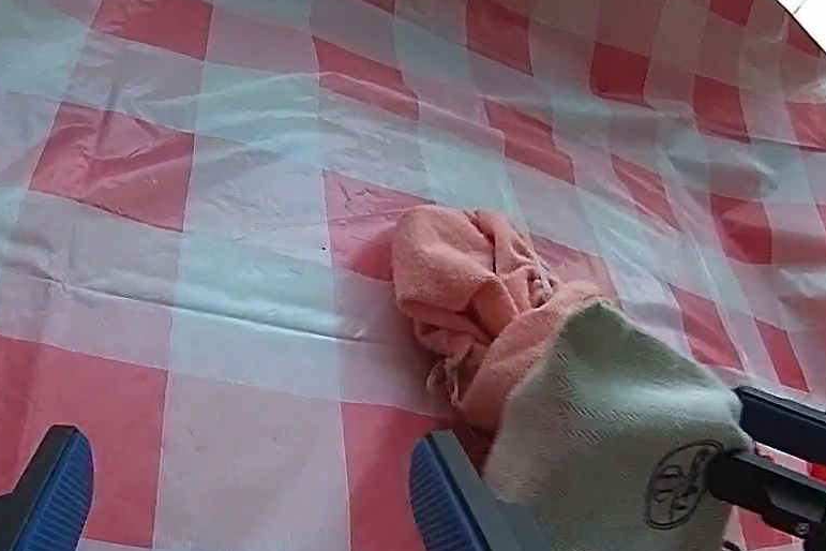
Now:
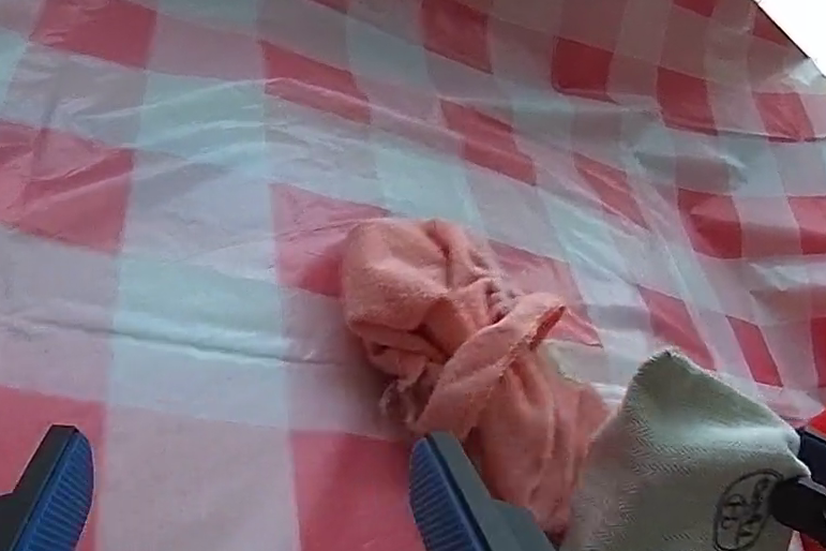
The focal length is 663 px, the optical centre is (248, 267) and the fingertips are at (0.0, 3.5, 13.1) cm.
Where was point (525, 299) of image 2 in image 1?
[565, 286]
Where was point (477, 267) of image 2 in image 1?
[519, 255]
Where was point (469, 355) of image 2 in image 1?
[513, 336]
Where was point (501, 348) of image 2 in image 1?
[543, 331]
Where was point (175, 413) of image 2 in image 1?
[231, 382]
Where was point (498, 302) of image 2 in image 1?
[539, 289]
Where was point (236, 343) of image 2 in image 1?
[290, 318]
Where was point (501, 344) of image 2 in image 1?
[543, 327]
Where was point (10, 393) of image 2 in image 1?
[74, 358]
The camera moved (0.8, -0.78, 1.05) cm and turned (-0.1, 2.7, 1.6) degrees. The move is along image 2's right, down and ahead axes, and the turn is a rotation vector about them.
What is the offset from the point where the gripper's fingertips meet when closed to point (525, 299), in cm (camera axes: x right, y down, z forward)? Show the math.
In image 1: (565, 286)
Lens distortion: too large to triangulate
Depth by eye ≈ 21.0 cm
Right of the camera ≈ 9.4 cm
Down from the camera ≈ 1.1 cm
Offset = (right, down, depth) - fingertips = (9.4, 1.1, 21.0) - (0.0, 3.5, 13.1) = (9.4, -2.4, 7.9) cm
Would closing now pinch that exact spot? no
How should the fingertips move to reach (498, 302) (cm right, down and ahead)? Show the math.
In image 1: (539, 289)
Lens distortion: too large to triangulate
Depth by eye ≈ 22.2 cm
Right of the camera ≈ 8.8 cm
Down from the camera ≈ 1.2 cm
Offset = (right, down, depth) - fingertips = (8.8, 1.2, 22.2) - (0.0, 3.5, 13.1) = (8.8, -2.3, 9.1) cm
Would closing now pinch that exact spot? no
